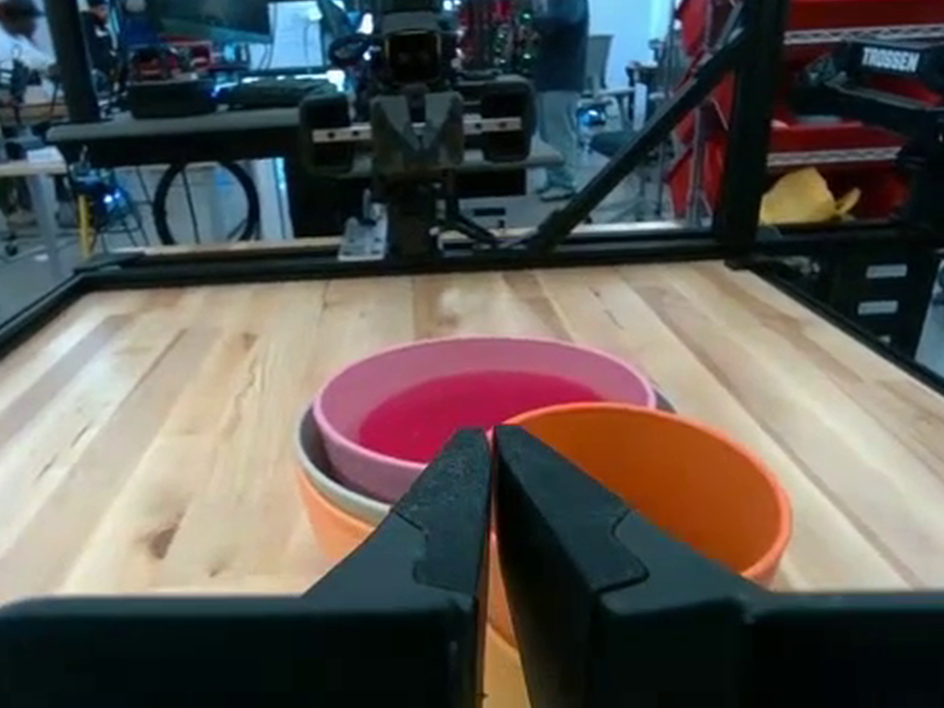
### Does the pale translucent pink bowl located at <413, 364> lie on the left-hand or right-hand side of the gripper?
left

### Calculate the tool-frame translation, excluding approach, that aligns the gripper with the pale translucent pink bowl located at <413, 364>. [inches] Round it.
1 in left, 3 in down

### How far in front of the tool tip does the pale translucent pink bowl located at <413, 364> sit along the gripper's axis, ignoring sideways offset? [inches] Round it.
about 9 in

